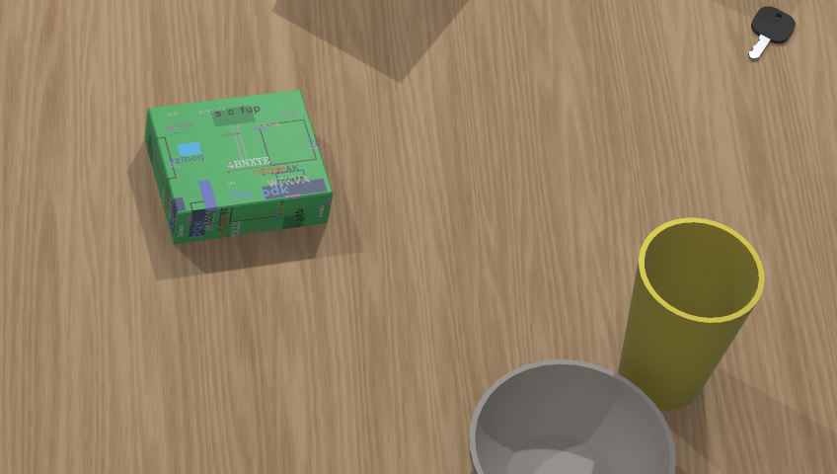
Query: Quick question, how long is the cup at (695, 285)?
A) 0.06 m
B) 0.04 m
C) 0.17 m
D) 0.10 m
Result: D)
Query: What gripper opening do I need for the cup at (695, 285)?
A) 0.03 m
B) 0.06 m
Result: B)
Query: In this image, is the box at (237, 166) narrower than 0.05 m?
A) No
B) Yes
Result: A)
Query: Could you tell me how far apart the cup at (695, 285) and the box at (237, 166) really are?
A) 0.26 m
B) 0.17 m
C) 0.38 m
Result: A)
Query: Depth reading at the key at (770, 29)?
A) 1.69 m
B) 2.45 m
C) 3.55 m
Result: A)
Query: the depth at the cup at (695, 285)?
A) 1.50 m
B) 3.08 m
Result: A)
